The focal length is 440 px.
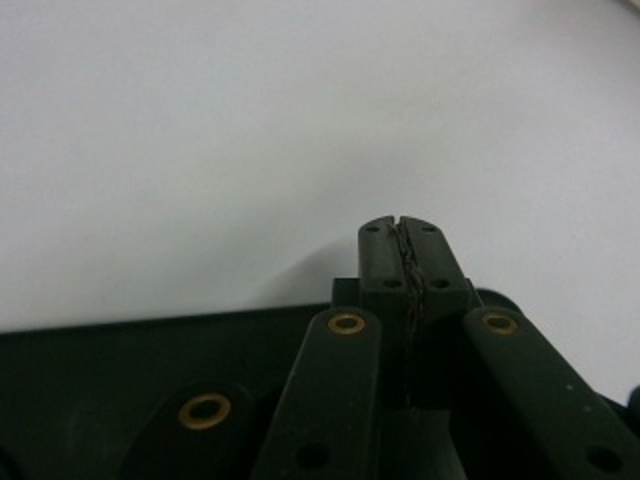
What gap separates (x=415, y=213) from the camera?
13.3 centimetres

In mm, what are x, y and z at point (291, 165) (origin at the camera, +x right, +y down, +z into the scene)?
(-9, -24, 139)

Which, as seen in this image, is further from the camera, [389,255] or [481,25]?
[481,25]

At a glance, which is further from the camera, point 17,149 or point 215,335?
point 17,149

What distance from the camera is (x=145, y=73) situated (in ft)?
0.509

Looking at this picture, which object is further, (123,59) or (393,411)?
(123,59)

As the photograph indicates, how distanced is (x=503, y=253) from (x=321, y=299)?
0.186ft

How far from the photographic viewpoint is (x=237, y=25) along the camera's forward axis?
0.168m

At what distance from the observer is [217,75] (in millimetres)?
156

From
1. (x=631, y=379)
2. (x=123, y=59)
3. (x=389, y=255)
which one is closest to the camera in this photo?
(x=389, y=255)

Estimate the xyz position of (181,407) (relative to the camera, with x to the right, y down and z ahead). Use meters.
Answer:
(-0.017, 0.021, 0.056)

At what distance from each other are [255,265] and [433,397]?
6.4cm

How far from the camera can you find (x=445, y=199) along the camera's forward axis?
136 mm

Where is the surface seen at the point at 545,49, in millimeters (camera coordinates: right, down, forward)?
(92, -78, 170)

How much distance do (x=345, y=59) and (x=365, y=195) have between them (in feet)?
0.198

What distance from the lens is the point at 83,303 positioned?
11.8 cm

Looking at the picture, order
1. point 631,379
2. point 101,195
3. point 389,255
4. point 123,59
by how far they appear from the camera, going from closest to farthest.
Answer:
1. point 389,255
2. point 631,379
3. point 101,195
4. point 123,59

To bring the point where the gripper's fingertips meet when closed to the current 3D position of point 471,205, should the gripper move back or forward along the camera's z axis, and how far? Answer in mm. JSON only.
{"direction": "forward", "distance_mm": 22}

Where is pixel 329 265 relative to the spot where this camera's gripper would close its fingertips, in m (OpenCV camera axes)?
(-0.016, 0.000, 0.012)

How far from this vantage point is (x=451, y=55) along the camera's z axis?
0.166 meters

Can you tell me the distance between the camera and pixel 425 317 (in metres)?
0.075

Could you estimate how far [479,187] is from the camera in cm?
13.8

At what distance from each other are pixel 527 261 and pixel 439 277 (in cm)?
6.4

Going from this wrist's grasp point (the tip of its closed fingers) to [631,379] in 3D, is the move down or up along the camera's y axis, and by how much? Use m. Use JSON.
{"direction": "down", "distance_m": 0.030}

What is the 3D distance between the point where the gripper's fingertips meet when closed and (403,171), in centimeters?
4.2

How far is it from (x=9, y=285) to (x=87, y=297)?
0.80 inches

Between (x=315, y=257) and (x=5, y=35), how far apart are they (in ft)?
0.452
